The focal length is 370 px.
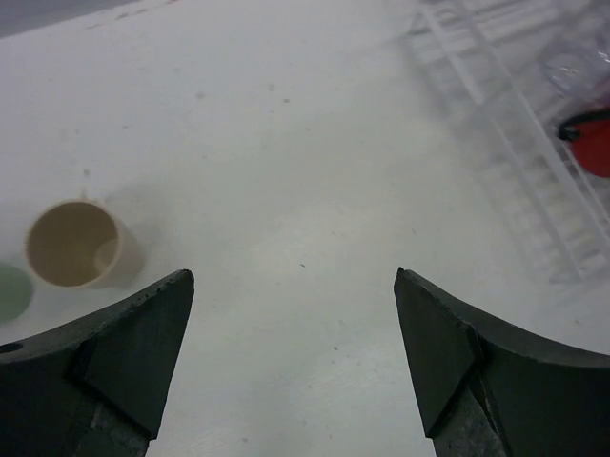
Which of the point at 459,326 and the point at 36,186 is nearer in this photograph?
the point at 459,326

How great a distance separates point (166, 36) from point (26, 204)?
0.885ft

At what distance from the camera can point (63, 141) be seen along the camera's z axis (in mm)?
437

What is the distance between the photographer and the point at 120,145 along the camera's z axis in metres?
0.444

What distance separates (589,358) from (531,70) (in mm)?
613

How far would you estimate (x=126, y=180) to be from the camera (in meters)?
0.436

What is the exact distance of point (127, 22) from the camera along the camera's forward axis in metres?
0.481

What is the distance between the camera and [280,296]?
16.88 inches

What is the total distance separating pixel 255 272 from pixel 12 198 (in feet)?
0.941

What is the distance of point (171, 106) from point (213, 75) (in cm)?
6.9

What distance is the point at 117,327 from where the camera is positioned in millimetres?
93

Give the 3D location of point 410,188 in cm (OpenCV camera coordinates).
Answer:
(12.8, -5.6, 47.9)

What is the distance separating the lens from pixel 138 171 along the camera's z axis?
0.440 metres

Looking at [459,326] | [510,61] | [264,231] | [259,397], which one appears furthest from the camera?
[510,61]

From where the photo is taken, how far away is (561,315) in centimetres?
46.7

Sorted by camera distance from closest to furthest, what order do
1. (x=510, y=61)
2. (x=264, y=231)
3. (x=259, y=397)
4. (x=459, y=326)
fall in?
(x=459, y=326)
(x=259, y=397)
(x=264, y=231)
(x=510, y=61)

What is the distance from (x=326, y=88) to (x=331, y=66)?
0.035 m

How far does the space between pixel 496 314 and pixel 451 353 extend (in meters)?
0.410

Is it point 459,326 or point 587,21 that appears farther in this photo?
point 587,21

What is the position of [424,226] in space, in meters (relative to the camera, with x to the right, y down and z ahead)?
(0.144, -0.007, 0.470)

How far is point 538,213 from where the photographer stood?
495mm

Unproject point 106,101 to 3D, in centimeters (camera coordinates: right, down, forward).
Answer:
(-25.3, -16.1, 45.4)

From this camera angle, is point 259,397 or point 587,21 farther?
point 587,21
